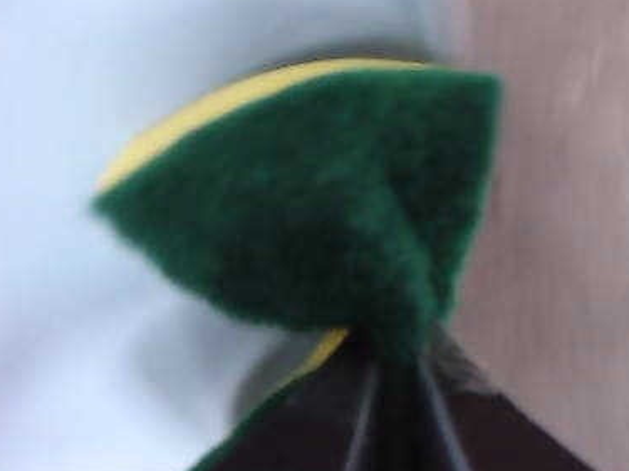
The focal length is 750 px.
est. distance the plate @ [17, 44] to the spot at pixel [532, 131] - 5.9 in.
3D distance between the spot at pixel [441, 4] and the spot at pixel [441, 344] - 5.5 in.
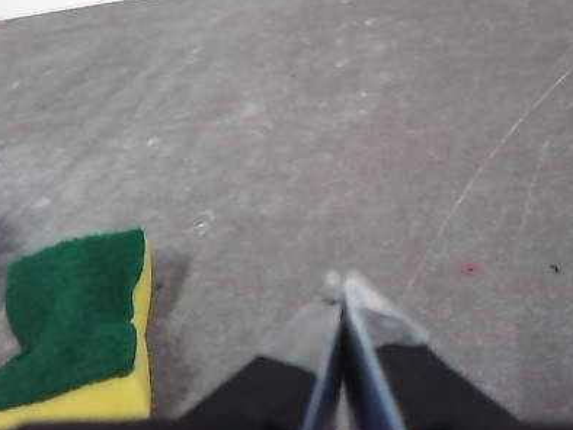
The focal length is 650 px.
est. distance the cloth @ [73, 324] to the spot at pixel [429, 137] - 9.0 in.
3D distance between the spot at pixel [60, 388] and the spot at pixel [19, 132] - 13.2 in.
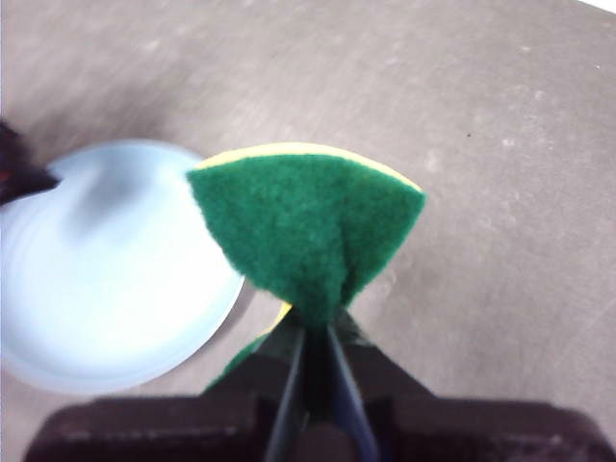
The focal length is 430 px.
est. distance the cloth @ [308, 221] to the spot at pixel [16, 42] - 19.6 in.
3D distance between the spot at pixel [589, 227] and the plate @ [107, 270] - 16.8 in.
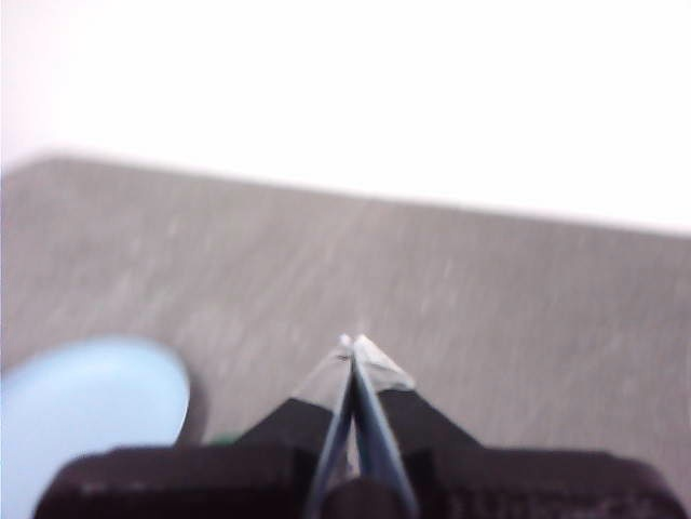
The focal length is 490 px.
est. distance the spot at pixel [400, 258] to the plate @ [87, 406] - 15.8 in.
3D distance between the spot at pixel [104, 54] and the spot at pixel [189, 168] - 9.2 in.
